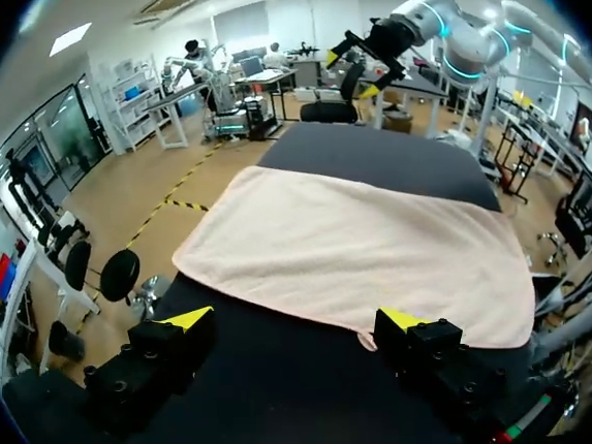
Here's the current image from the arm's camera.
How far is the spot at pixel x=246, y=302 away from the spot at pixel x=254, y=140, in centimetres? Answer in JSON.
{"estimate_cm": 219.9}

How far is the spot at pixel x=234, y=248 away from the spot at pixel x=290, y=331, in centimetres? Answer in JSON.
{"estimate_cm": 17.8}

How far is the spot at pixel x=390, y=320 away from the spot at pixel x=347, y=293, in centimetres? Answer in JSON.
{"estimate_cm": 22.2}

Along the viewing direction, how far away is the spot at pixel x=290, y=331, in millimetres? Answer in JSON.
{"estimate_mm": 272}

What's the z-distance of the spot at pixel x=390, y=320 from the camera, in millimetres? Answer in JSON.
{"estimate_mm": 87}

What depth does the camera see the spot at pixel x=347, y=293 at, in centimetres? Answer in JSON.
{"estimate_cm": 29.8}

